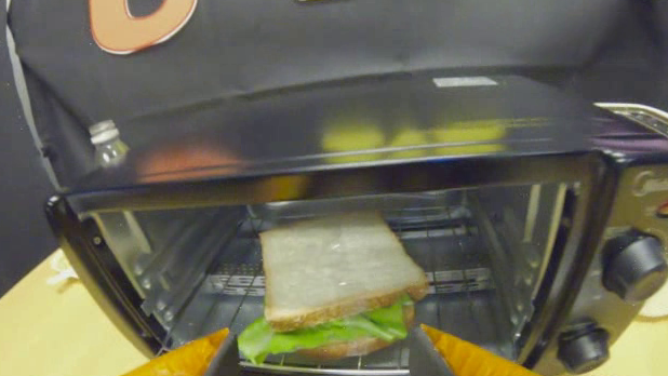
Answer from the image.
**Question:** Report the depth value at the spot at (38, 64).
A: 82 cm B: 48 cm C: 141 cm
**Answer:** B

**Question:** Report the depth value at the spot at (517, 162).
A: 11 cm B: 5 cm C: 23 cm D: 46 cm
**Answer:** A

**Question:** Report the depth value at the spot at (582, 83).
A: 50 cm B: 177 cm C: 94 cm D: 332 cm
**Answer:** A

**Question:** Report the depth value at the spot at (244, 43).
A: 446 cm B: 111 cm C: 55 cm D: 222 cm
**Answer:** C

**Question:** Report the depth value at the spot at (148, 1).
A: 31 cm B: 19 cm C: 50 cm D: 12 cm
**Answer:** C

